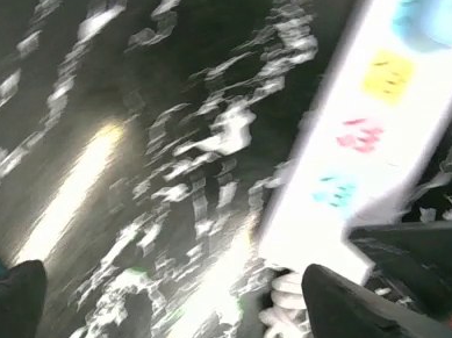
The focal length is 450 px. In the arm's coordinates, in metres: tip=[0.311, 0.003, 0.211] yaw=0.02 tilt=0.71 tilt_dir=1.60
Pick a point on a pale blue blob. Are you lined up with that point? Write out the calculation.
Pale blue blob: at (435, 2)
Going straight down, the gripper lands at: (181, 200)
Offset right in the picture ≈ 0.145 m
Offset up in the picture ≈ 0.124 m
Picture right, in the arm's axes = (cos(yaw), sin(yaw)) = (cos(0.02), sin(0.02)) = (1.000, 0.020)
Picture up, in the arm's axes = (-sin(yaw), cos(yaw)) = (-0.020, 1.000)
Move = offset right × picture right + offset up × picture up = 0.145 × (1.000, 0.020) + 0.124 × (-0.020, 1.000) = (0.143, 0.127) m
Target = tip + move = (0.311, 0.003) + (0.143, 0.127) = (0.454, 0.130) m
Length of the move = √(0.143² + 0.127²) = 0.191 m
Lined up (within 0.02 m)? 0.191 ≥ 0.02, so no
